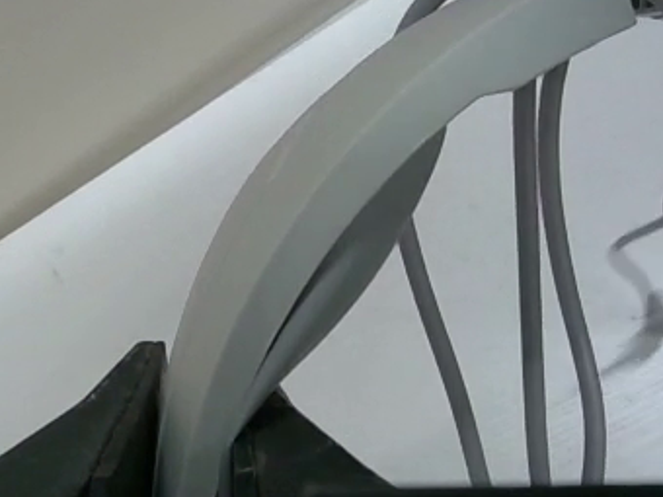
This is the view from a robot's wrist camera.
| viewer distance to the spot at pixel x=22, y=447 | 3.4 in |
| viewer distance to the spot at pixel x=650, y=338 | 18.5 in |
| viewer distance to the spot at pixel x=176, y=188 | 24.0 in |
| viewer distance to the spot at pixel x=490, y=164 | 21.5 in |
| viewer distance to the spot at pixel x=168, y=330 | 21.8 in |
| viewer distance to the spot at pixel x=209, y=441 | 3.8 in |
